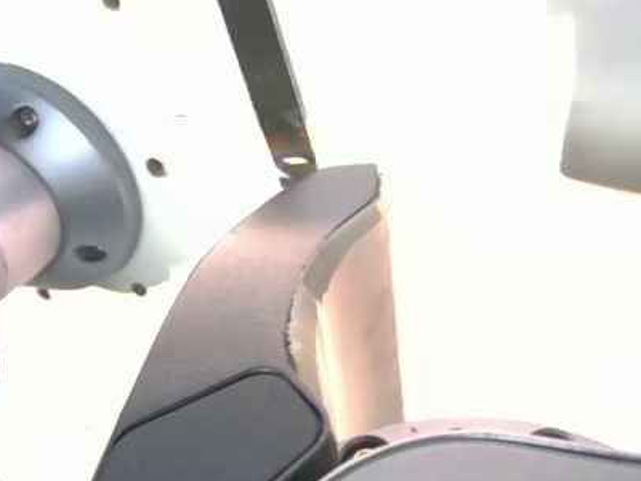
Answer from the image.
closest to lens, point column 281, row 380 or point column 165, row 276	Point column 281, row 380
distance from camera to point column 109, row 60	24.8 centimetres
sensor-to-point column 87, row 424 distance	38.3 centimetres
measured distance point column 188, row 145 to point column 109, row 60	4.3 centimetres
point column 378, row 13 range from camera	20.4 centimetres
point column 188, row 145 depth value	25.6 centimetres
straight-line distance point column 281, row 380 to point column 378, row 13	16.0 centimetres
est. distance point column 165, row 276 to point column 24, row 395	15.4 centimetres
